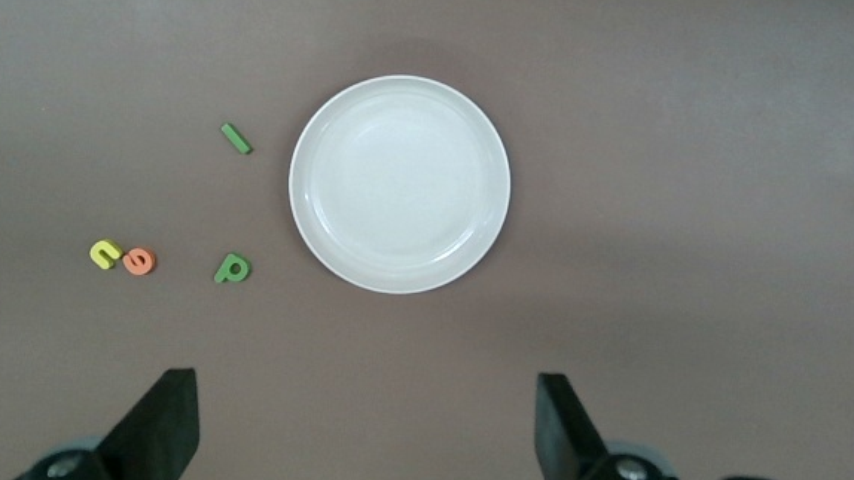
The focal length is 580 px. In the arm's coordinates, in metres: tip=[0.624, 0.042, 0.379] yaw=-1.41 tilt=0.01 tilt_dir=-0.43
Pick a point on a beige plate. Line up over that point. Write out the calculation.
Beige plate: at (399, 185)
Going straight down, the gripper lands at: (391, 197)
Gap right in the picture ~ 0.008 m
Gap up in the picture ~ 0.012 m
Picture right, in the arm's axes = (cos(yaw), sin(yaw)) = (cos(-1.41), sin(-1.41)) = (0.160, -0.987)
Picture up, in the arm's axes = (-sin(yaw), cos(yaw)) = (0.987, 0.160)
Move = gap right * picture right + gap up * picture up = 0.008 * (0.160, -0.987) + 0.012 * (0.987, 0.160) = (0.013, -0.006) m
Target = tip + move = (0.624, 0.042) + (0.013, -0.006) = (0.637, 0.036) m
Length of the move = sqrt(0.013**2 + (-0.006)**2) = 0.014 m
Already lined up (within 0.02 m)? 0.014 < 0.02, so yes
